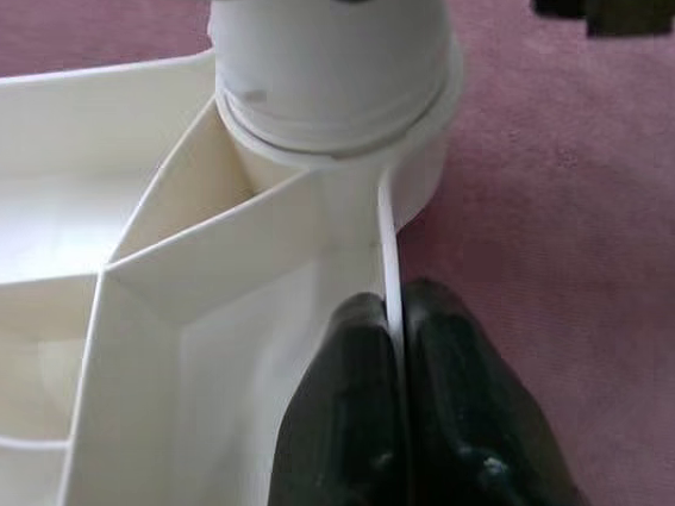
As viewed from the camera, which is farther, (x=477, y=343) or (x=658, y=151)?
(x=658, y=151)

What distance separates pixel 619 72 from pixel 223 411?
187 mm

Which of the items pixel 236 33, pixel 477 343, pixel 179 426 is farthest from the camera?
pixel 179 426

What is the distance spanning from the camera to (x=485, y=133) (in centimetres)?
17.7

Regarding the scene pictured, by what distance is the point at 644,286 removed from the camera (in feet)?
0.470

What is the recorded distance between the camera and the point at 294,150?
11.4cm

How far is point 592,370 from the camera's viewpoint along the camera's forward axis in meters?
0.132

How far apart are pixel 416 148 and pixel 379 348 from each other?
0.057 metres

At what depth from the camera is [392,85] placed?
0.102 metres

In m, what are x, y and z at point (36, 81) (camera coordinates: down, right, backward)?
(-0.056, -0.099, -0.164)

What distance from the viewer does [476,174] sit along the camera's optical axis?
0.551 ft

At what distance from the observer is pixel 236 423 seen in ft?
0.429

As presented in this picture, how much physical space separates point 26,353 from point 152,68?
0.098m

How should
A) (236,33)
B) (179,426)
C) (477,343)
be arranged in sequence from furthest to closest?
(179,426)
(236,33)
(477,343)

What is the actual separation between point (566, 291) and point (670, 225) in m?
0.044

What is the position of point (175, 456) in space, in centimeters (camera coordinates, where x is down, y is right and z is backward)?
(5.4, -4.3, -12.9)

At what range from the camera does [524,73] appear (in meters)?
0.190

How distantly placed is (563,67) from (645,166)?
52mm

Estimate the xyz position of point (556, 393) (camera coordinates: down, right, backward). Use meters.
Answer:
(0.038, 0.060, -0.130)

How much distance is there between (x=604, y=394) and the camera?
129mm

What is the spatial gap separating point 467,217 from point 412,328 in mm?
92

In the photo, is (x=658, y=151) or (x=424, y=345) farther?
(x=658, y=151)

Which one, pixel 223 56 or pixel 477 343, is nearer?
pixel 477 343
